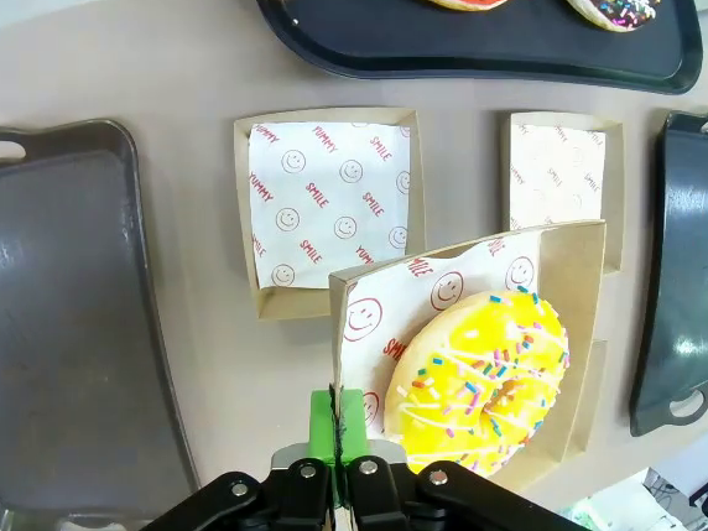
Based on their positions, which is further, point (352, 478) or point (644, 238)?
point (644, 238)

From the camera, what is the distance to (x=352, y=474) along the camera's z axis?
0.334 feet

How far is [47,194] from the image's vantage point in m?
0.29

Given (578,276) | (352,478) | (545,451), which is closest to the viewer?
(352,478)

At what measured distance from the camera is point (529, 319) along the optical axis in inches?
6.87

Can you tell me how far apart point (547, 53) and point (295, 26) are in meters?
0.23

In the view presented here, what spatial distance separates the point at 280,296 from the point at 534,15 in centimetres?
33.4

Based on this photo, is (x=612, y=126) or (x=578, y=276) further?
(x=612, y=126)

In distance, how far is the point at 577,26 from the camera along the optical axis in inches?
13.89

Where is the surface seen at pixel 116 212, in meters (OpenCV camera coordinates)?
(-0.180, -0.041, 0.307)

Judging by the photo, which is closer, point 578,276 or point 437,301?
point 437,301

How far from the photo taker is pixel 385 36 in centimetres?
32.2

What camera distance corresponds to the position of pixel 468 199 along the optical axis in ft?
1.21

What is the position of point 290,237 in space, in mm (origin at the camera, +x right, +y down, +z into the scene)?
(-49, -22, 341)

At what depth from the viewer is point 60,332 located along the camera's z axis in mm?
314

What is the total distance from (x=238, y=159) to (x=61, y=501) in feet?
1.26

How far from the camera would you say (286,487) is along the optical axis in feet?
0.31

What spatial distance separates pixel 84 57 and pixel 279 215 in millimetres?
204

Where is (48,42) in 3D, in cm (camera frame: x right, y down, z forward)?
(-24.1, -17.9, 26.7)

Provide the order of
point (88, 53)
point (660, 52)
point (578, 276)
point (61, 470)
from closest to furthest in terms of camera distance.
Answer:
point (578, 276) → point (88, 53) → point (61, 470) → point (660, 52)

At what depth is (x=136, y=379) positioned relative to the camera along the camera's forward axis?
33.6 cm

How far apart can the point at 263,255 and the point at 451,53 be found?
224mm

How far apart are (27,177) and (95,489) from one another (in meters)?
0.30
